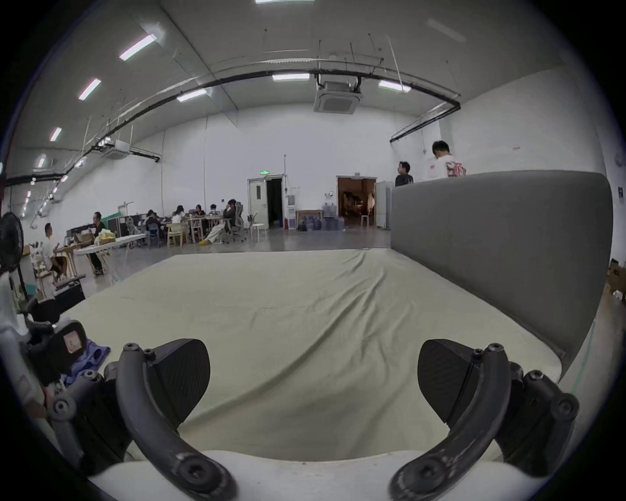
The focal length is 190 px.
Say how far the point at (x=292, y=126) is from the point at (x=335, y=207). (in metres)
3.70

What's the length of the vector from the point at (x=355, y=304) to the point at (x=322, y=87) in metres?
4.25

how much deeper in the frame is the point at (x=411, y=238) than the point at (x=418, y=290)
(in metres)
0.41

Range to the point at (x=335, y=207) in metres?
6.81

Who is nearer to the camera, the point at (x=355, y=304) or the point at (x=205, y=250)?
point at (x=355, y=304)

Distance of the point at (x=292, y=126) from camera < 3 metres? Return a boolean.
False

distance camera the point at (x=322, y=87)
(in metres)
2.89

